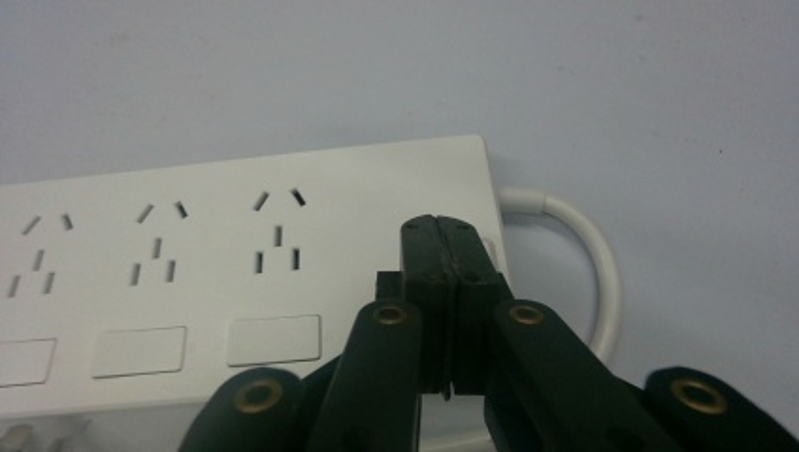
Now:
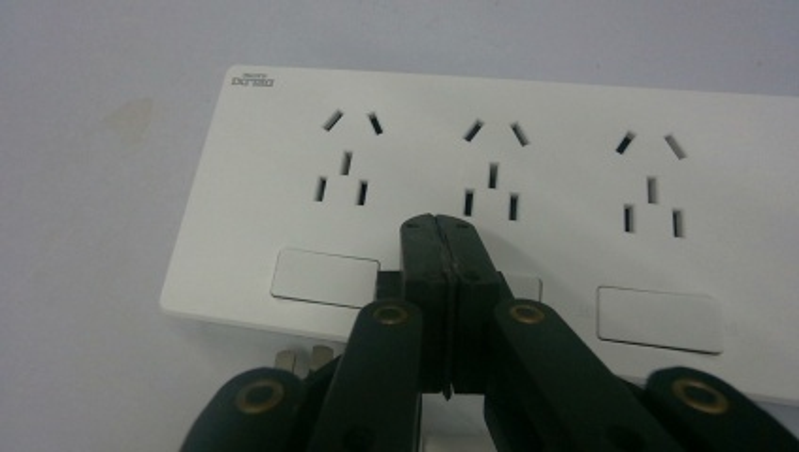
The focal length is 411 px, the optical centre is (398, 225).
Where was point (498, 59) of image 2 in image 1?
[212, 144]
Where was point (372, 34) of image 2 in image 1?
[110, 140]
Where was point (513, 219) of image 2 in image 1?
[172, 280]
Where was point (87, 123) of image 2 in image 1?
out of view
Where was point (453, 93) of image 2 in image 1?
[133, 185]
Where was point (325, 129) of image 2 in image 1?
[22, 233]
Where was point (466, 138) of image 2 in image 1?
[139, 221]
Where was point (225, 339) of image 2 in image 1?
out of view
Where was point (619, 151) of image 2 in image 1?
[256, 209]
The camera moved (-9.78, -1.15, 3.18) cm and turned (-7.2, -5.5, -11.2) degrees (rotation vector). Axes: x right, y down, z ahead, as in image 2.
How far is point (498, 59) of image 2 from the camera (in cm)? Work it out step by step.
Same point in image 1: (212, 144)
Lens distortion: small
Without the rotation = (212, 144) rotated by (7.2, 5.5, 11.2) degrees = (275, 62)
Disparity in x = 275 - 498 = -223 px
Pixels from centre = 275 - 398 = -123 px
Depth = (focal length * move right - pixels from centre * move ahead) / disparity = (411 * (-9.78) - (-123) * 3.18) / (-223) = (-4019.58 - (-391.14)) / (-223) = -3628.44 / (-223) = 16.3 cm
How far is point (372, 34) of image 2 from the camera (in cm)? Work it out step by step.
Same point in image 1: (110, 140)
Lens distortion: small
Without the rotation = (110, 140) rotated by (7.2, 5.5, 11.2) degrees = (181, 41)
Disparity in x = 181 - 372 = -191 px
Pixels from centre = 181 - 398 = -217 px
Depth = (focal length * move right - pixels from centre * move ahead) / disparity = (411 * (-9.78) - (-217) * 3.18) / (-191) = (-4019.58 - (-690.06)) / (-191) = -3329.52 / (-191) = 17.4 cm
